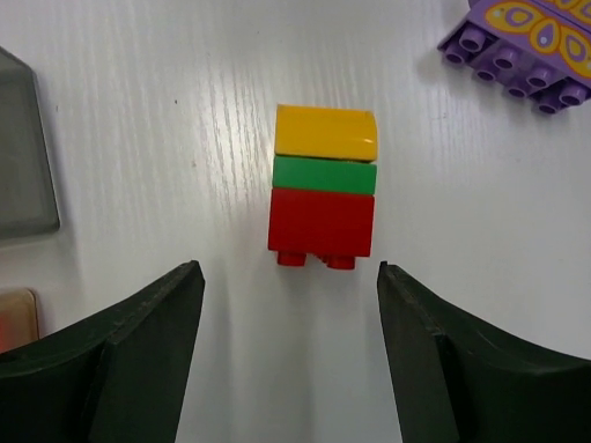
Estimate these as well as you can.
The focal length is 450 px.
- depth at the purple butterfly lego at (543, 17) (meters): 0.17
- Euclidean the point at (310, 43)–the purple butterfly lego at (543, 17) (meters): 0.09
- the point at (10, 230) depth value (meters): 0.16
- depth to the point at (310, 43) (meters): 0.20
